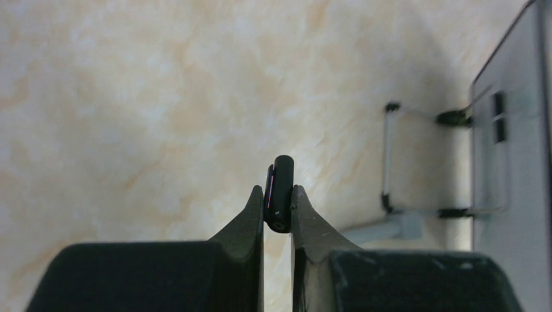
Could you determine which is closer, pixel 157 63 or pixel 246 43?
pixel 157 63

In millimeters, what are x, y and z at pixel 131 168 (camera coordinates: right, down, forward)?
(-155, 12, 291)

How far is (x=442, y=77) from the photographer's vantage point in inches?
18.22

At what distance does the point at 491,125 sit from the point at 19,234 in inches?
20.33

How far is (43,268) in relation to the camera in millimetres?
253

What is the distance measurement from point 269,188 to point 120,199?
0.21 meters

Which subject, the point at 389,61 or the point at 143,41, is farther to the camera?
the point at 389,61

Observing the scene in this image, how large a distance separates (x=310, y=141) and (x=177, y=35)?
8.06 inches

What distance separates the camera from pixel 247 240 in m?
0.08

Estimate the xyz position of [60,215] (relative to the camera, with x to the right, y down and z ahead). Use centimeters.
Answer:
(-20.9, 5.7, 26.5)

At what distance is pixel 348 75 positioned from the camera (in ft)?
1.31

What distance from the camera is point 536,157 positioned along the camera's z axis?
23.9cm

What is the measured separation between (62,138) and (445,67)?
54.6 centimetres

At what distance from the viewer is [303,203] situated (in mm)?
114

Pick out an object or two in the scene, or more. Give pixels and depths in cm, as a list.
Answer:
- short black cap [280,192]: 14.1 cm

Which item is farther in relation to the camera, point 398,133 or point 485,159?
point 398,133

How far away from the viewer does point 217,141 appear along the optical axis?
0.33m

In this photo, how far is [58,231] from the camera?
26.2 cm
